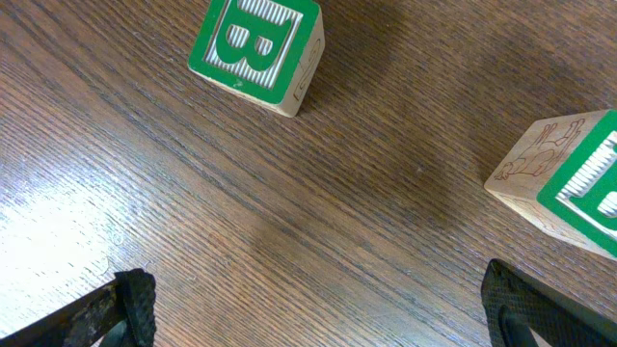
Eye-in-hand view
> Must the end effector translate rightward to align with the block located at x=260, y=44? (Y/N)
N
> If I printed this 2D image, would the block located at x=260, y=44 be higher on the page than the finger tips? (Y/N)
Y.
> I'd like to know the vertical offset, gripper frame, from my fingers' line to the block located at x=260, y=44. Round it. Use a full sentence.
Aligning the fingers with the block located at x=260, y=44, as seen in the wrist camera, takes a vertical move of 7 cm up.
